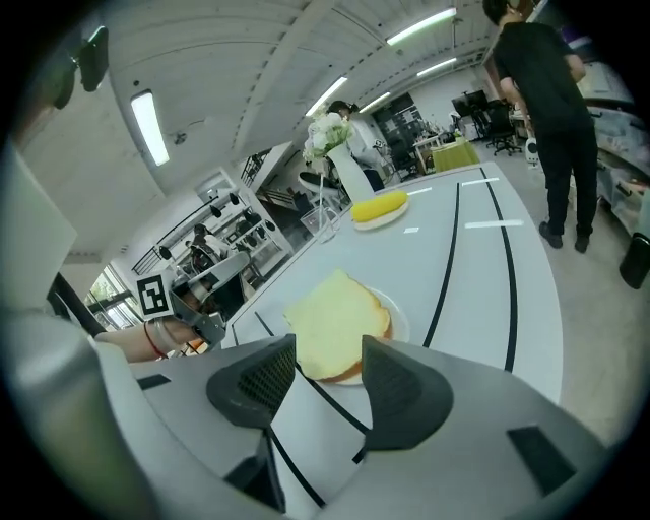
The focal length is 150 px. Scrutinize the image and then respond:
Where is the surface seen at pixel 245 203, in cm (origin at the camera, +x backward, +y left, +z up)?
(-303.2, 184.1, 126.8)

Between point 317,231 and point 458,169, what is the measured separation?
519 millimetres

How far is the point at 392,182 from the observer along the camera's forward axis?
4041 mm

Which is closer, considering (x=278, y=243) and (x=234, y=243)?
(x=234, y=243)

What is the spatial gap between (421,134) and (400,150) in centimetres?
102.7

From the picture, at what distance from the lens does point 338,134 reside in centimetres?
41.8

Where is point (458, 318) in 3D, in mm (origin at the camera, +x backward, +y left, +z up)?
(-115, -124, -55)

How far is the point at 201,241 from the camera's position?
1.82 metres

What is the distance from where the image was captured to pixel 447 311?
12.8 centimetres

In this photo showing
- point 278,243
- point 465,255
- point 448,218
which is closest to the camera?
point 465,255

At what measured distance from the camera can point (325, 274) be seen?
317 mm

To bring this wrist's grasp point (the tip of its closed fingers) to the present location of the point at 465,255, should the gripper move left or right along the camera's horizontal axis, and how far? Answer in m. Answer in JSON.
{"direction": "right", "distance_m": 0.185}

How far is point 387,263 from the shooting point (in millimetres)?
239

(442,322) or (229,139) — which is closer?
(442,322)

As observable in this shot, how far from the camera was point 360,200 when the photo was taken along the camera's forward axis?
0.54m

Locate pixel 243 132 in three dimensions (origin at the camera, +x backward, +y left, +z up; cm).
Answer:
(-234.6, 174.3, 262.8)

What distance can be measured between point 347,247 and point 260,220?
125.68 inches

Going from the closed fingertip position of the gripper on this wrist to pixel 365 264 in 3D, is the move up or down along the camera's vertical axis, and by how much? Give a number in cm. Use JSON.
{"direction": "up", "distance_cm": 4.6}

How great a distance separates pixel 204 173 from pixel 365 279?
4.19 meters

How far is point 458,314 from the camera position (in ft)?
0.39

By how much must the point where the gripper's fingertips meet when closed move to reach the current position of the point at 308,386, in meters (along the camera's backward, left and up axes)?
(-0.034, 0.015, -0.086)

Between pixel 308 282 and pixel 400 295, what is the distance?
20.2cm

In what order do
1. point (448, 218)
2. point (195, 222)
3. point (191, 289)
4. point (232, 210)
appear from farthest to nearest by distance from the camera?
point (232, 210), point (195, 222), point (448, 218), point (191, 289)

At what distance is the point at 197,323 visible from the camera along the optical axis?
7.49 inches

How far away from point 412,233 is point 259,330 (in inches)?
13.98

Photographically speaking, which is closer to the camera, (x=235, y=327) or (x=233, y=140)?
(x=235, y=327)

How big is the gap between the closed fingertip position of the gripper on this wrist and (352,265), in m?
0.20
